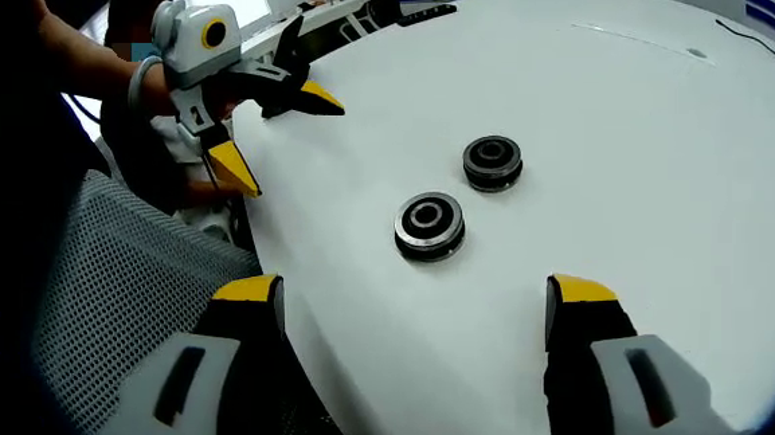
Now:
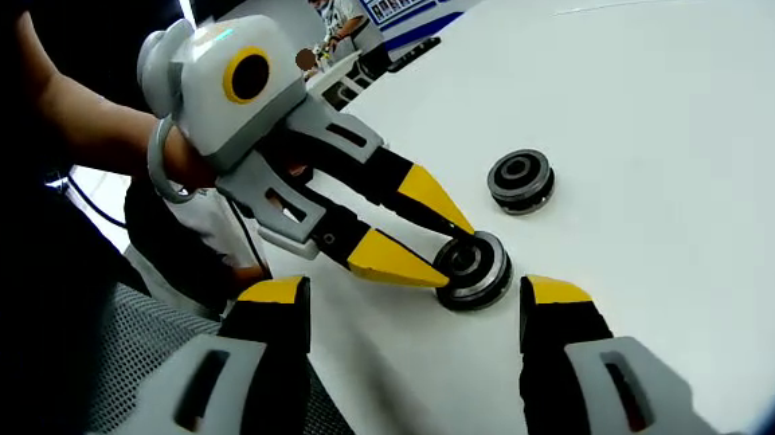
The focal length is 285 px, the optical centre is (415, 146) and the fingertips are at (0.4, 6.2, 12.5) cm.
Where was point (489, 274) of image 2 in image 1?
[444, 233]
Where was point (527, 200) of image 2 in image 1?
[492, 181]
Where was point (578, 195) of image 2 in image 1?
[538, 190]
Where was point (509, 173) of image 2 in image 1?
[484, 153]
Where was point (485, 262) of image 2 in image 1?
[443, 222]
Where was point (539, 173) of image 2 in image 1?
[510, 161]
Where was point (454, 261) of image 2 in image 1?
[416, 213]
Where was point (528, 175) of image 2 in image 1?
[500, 159]
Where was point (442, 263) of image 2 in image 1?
[405, 213]
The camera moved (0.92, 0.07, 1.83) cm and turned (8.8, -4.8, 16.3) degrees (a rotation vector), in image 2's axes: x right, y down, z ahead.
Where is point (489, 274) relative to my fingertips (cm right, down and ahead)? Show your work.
Match in image 1: (444, 233)
Lens distortion: too large to triangulate
Estimated depth ≈ 12.4 cm
Right of the camera ≈ 3.6 cm
Down from the camera ≈ 6.2 cm
From the fingertips = (right, down, depth) - fingertips = (3.6, 6.2, 12.4) - (0.4, 6.2, 12.5) = (3.2, 0.0, -0.1) cm
Between the fingers? maybe
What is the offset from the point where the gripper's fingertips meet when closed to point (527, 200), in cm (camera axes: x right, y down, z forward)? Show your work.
Match in image 1: (492, 181)
Lens distortion: small
Without the rotation = (492, 181) rotated by (-8.8, 4.8, -16.3) degrees = (534, 200)
Shift in x = 534 - 527 = 7 px, too small to triangulate
Estimated depth ≈ 15.8 cm
Right of the camera ≈ 6.6 cm
Down from the camera ≈ 3.2 cm
From the fingertips = (right, down, depth) - fingertips = (6.6, 3.2, 15.8) - (0.4, 6.2, 12.5) = (6.2, -3.0, 3.3) cm
Between the fingers? no
